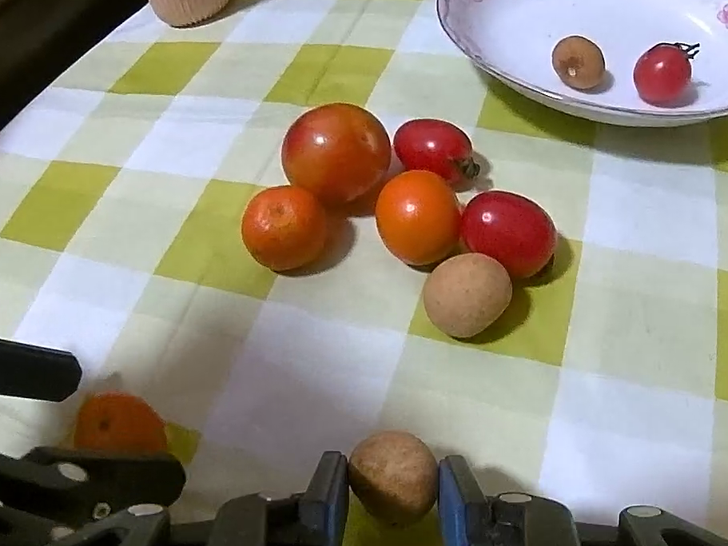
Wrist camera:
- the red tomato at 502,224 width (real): 34 mm
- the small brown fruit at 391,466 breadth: 23 mm
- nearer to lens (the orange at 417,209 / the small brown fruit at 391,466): the small brown fruit
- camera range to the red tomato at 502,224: 200 mm
